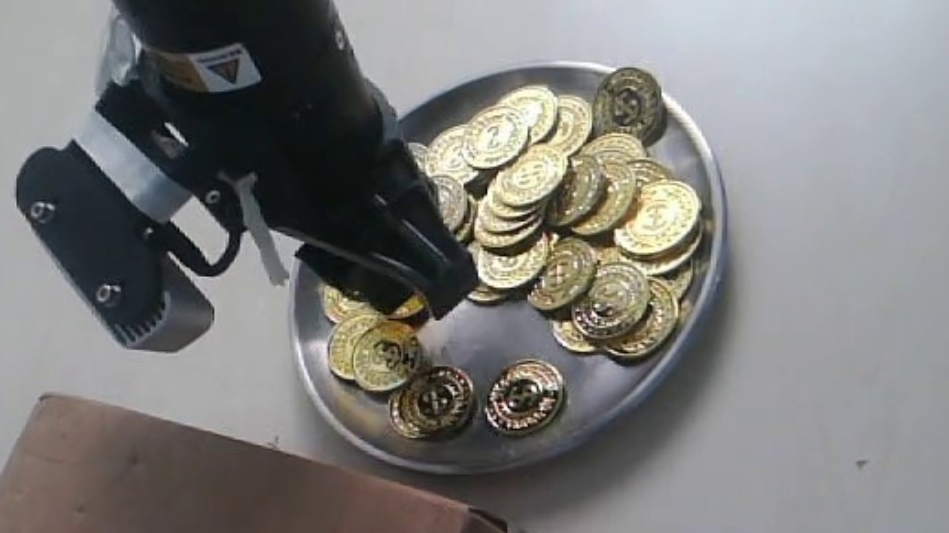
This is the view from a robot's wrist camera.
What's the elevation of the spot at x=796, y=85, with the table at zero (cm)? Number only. 0.0
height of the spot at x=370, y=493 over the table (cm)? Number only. 10.5
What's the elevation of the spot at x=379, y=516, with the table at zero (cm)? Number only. 10.5
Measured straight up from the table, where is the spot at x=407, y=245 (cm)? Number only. 8.7
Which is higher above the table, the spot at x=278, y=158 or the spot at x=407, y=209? spot at x=278, y=158
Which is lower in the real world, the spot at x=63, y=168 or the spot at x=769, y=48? spot at x=769, y=48
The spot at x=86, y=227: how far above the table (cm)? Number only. 16.2
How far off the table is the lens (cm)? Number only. 32.8
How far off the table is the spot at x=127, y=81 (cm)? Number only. 18.0
